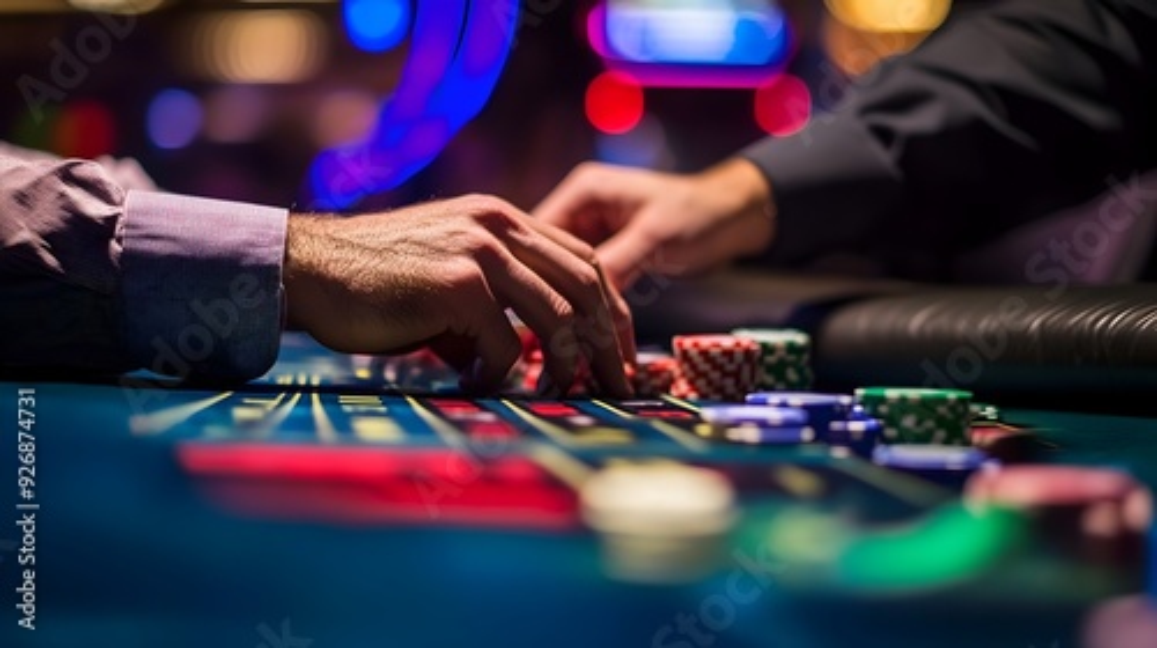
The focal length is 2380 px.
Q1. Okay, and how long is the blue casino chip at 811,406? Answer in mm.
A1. 37 mm.

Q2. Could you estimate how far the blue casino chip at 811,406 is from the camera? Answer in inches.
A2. 32.9 in.

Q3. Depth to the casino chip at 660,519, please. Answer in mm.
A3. 591 mm.

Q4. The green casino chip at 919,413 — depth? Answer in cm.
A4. 79.6 cm.

